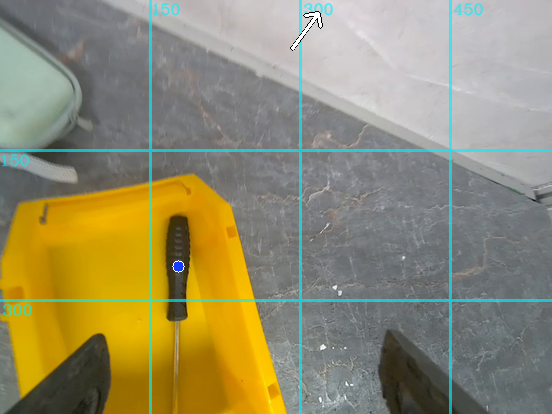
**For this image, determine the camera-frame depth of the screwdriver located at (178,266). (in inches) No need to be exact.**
It's roughly 9 inches from the lens.

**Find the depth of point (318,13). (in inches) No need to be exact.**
I'd estimate 13 inches.

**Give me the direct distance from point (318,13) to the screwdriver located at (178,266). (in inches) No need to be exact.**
The distance is about 11 inches.

